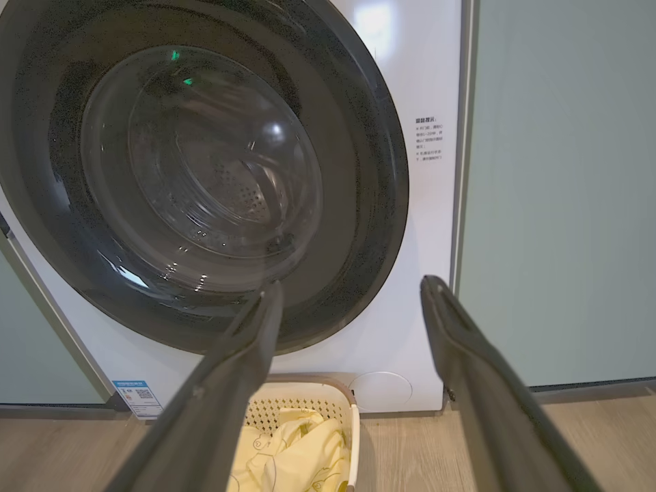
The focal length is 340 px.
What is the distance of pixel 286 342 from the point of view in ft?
1.519

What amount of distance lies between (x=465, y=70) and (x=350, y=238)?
0.208 metres

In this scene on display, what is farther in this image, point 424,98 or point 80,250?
point 80,250

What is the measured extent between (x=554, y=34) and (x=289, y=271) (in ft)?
1.251

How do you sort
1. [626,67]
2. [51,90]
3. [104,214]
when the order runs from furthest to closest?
1. [104,214]
2. [51,90]
3. [626,67]

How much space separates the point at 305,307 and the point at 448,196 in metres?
0.225

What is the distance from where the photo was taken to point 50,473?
25.12 inches

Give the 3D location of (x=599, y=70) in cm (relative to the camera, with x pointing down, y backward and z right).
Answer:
(-17.4, -30.1, 26.8)

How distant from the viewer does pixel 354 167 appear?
34.2cm

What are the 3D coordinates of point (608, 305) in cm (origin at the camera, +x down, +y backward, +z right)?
(8.5, -44.0, 40.0)

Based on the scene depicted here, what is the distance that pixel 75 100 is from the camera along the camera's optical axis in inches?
14.39

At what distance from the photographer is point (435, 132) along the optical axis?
1.127 feet

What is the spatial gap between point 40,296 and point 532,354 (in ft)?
2.524

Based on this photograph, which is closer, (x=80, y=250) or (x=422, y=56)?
(x=422, y=56)

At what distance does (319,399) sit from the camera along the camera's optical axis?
543 millimetres

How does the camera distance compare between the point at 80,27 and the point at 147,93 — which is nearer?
the point at 80,27

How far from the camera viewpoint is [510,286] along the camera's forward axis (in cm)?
43.5

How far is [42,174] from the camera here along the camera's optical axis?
39.4 centimetres

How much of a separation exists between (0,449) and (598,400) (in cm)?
122.1

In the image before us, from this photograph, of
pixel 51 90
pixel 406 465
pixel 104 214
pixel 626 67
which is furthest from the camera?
pixel 406 465

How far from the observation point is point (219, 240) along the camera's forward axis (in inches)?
18.29

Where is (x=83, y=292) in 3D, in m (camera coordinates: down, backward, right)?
(0.063, -0.461, -0.328)

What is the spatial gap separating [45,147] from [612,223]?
672 mm
